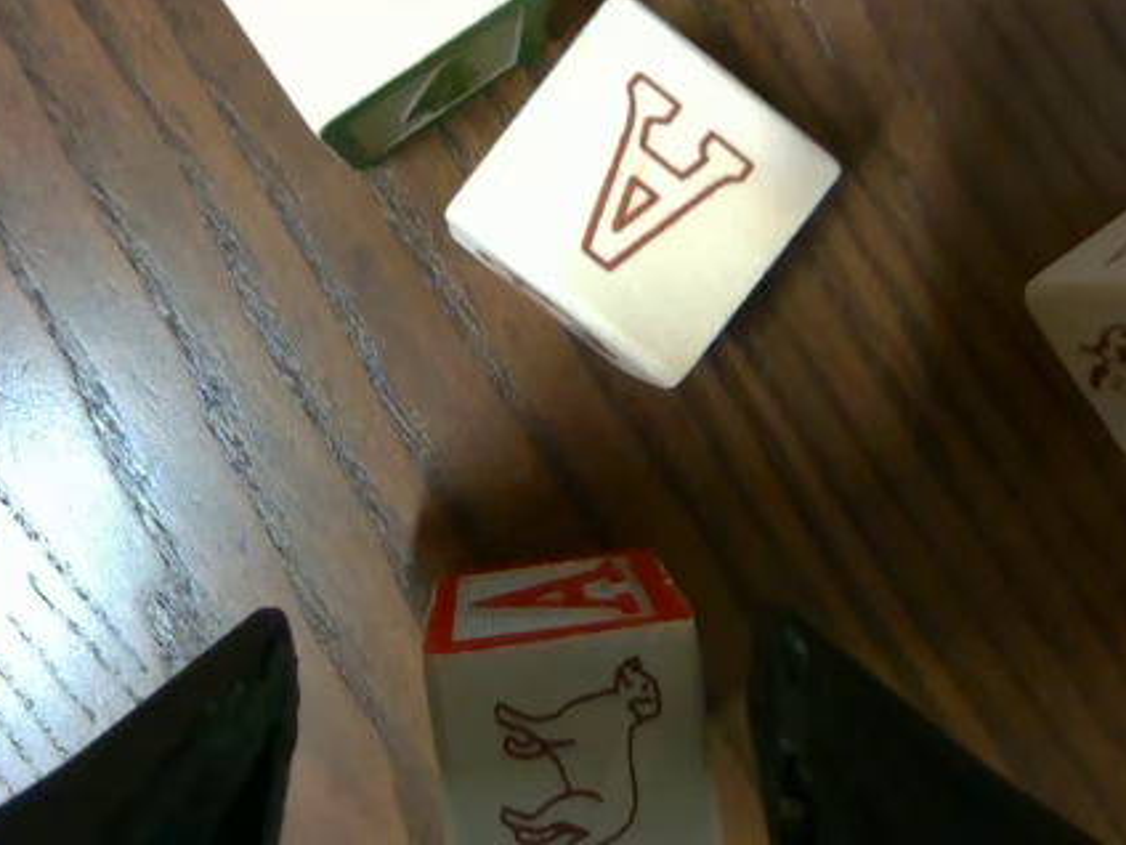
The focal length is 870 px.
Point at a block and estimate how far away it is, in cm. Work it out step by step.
Pixel: (636, 203)
Endpoints: (551, 311), (731, 78)
Span in pixels = √((731 − 551)² + (311 − 78)²) = 294 px
Actual span ≈ 3.0 cm
Depth = focal length × actual span / span in pixels = 870 × 3.0 / 294 = 8.9 cm
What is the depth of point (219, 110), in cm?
11.5
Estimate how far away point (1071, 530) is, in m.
0.12
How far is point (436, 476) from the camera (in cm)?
11.9
